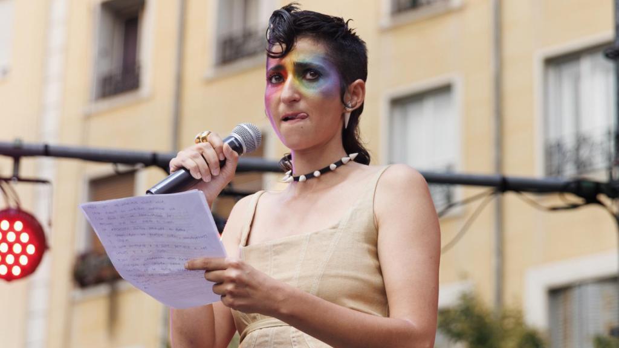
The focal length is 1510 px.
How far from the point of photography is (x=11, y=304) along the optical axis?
1040 inches

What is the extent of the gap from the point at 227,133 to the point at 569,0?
21.5ft

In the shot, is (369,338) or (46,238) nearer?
(369,338)

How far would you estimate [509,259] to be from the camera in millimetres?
19359

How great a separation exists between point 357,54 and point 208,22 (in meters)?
20.9

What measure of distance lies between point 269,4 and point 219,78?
4.85ft

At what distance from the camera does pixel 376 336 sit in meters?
3.79

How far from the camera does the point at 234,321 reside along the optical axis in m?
4.22

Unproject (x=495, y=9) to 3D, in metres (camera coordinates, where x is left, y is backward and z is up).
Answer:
(-2.52, -20.36, 2.22)

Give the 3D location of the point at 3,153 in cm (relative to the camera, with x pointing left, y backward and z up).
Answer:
(188, -927, 13)

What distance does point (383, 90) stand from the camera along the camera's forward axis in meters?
21.6

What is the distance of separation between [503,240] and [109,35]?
10.1m

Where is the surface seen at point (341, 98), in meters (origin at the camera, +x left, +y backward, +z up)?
(-0.09, -4.30, 0.22)

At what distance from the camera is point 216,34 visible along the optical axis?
25.0 m

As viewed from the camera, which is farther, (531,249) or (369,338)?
(531,249)

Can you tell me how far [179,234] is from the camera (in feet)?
12.1

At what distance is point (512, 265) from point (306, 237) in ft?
50.7

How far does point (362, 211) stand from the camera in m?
4.11

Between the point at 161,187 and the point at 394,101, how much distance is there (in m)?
17.6

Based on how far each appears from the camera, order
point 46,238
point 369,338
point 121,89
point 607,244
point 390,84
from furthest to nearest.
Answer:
point 121,89 → point 390,84 → point 607,244 → point 46,238 → point 369,338

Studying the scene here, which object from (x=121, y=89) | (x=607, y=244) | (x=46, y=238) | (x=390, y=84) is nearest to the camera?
(x=46, y=238)

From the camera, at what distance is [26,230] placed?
30.3 ft

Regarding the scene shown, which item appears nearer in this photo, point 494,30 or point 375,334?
point 375,334
